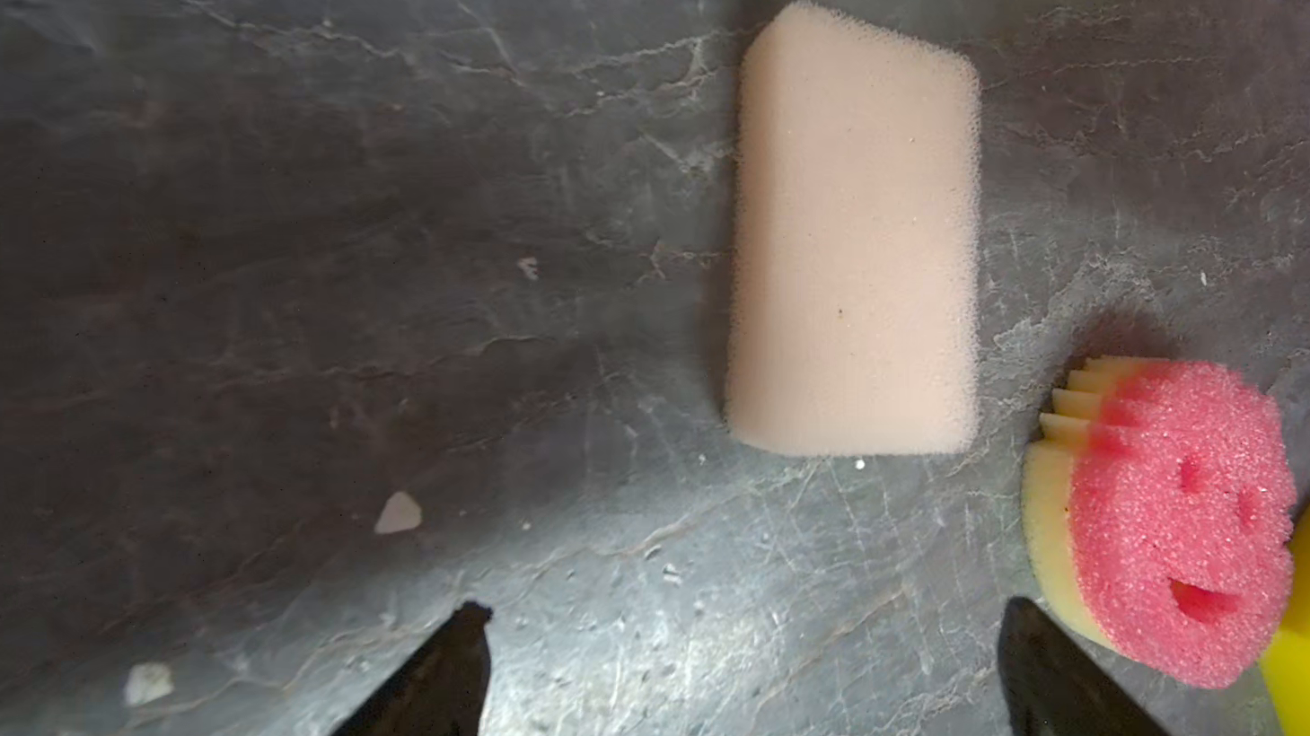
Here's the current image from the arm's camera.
### If a cloth is pulled across the picture starting from the right edge, which gets covered first: the round red smiley sponge at pixel (1160, 486) or the pale sponge at pixel (855, 240)?
the round red smiley sponge

### With pixel x growing to the right, is the x of the round red smiley sponge at pixel (1160, 486) minus the x of the pale sponge at pixel (855, 240) positive or negative?
positive

